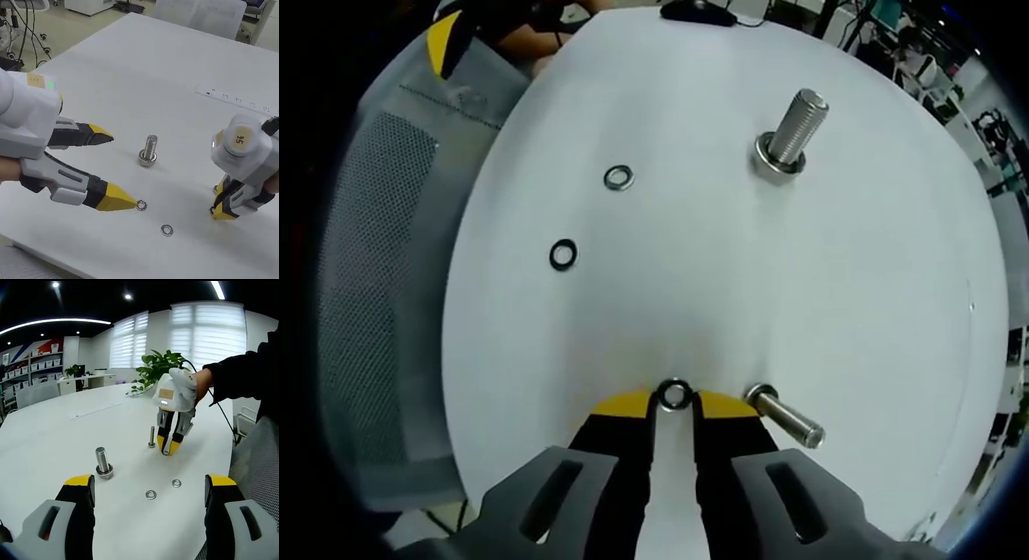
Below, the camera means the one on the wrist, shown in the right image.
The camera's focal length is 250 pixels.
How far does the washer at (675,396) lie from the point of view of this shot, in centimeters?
approx. 12.1 cm
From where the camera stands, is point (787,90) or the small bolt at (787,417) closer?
the small bolt at (787,417)
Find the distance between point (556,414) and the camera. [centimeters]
approx. 11.9 cm
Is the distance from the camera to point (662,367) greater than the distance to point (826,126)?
no
